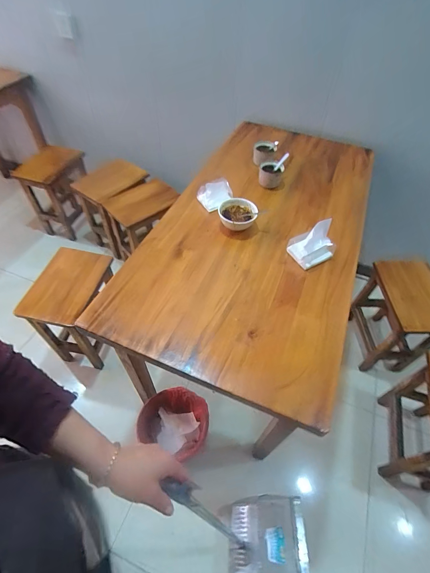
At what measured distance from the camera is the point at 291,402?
1.995ft

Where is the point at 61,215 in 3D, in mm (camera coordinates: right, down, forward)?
(-885, -411, 1727)

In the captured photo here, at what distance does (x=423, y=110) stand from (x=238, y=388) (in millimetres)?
1394

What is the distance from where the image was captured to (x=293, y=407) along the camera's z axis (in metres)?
0.603

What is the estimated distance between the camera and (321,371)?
0.655 metres

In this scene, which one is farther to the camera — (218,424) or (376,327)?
(376,327)

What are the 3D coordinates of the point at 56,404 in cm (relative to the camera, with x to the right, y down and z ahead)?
(-19.1, 14.2, 36.2)

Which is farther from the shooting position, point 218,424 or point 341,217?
point 218,424

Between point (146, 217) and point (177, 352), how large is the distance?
0.854 meters

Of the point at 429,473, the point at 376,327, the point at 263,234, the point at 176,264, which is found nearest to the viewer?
the point at 176,264

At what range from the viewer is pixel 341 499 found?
1.185 metres

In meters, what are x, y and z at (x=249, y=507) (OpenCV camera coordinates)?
(0.112, 0.713, 0.968)

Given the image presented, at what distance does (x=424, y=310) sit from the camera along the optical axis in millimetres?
1102

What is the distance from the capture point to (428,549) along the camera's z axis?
1.039 meters

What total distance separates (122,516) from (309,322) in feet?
3.202

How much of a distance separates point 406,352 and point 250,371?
96.7cm

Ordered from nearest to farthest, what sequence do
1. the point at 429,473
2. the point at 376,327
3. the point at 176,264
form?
the point at 176,264, the point at 429,473, the point at 376,327

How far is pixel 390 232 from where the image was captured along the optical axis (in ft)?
5.441

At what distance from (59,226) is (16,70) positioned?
777mm

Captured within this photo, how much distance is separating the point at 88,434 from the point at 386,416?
1.326 m

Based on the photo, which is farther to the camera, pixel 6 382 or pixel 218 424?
pixel 218 424

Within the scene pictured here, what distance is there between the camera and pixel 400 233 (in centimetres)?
165.4

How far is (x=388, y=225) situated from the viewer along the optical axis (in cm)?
163.8
